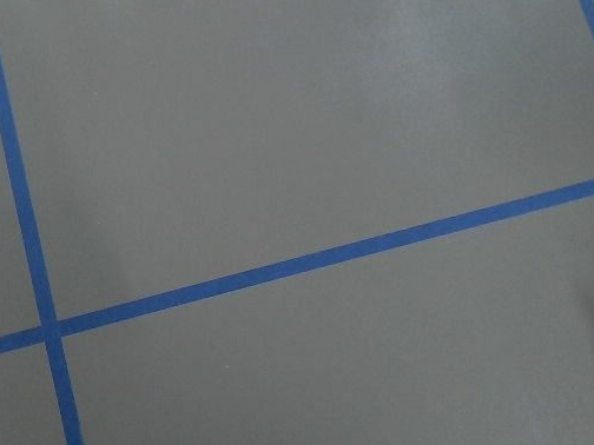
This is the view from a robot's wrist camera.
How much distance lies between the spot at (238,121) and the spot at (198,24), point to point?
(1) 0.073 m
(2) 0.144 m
(1) 0.073 m
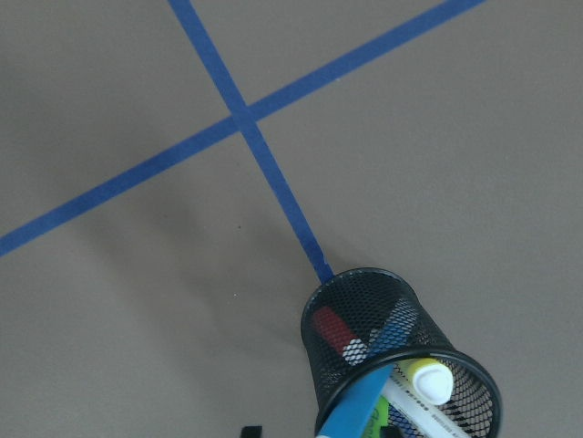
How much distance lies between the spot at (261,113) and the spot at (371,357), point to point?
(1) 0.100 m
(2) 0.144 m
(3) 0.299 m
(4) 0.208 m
(2) 0.144 m
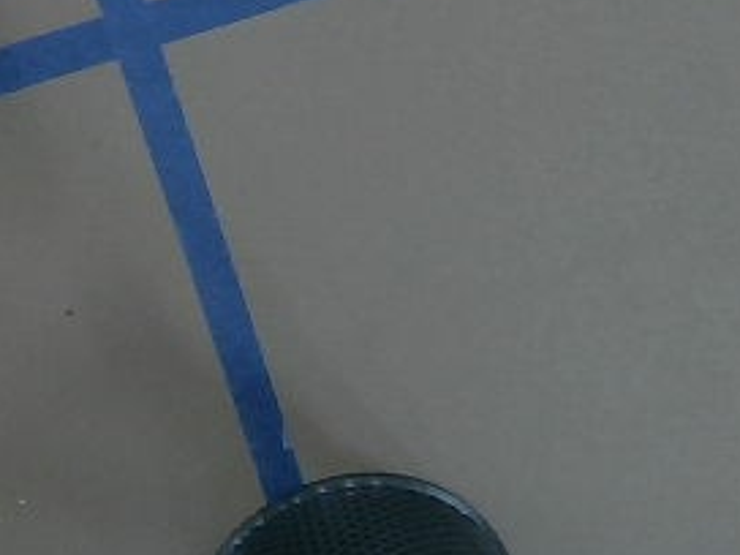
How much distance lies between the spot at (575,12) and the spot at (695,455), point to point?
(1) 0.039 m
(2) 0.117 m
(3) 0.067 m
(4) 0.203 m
(2) 0.117 m
